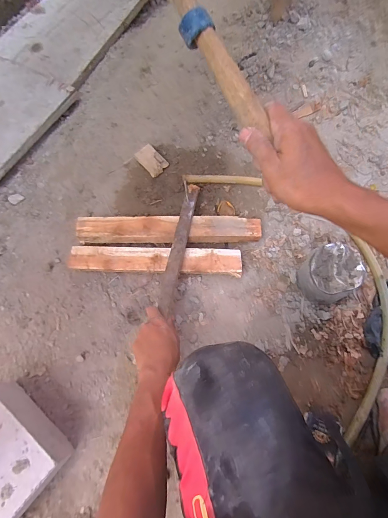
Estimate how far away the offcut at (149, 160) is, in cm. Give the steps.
Endpoints: (140, 149), (162, 173)
True size ≈ 9.1 cm
Apparent size = √((162 - 140)² + (173 - 149)²) = 33 px
Focal length ≈ 290 px
Distance from the camera = focal length × true size / apparent size = 290 × 9.1 / 33 = 80.0 cm
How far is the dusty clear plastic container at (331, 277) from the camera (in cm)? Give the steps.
Endpoints: (301, 292), (357, 252)
True size ≈ 15.3 cm
Apparent size = √((357 - 301)² + (292 - 252)²) = 69 px
Distance from the camera = focal length × true size / apparent size = 290 × 15.3 / 69 = 64.3 cm
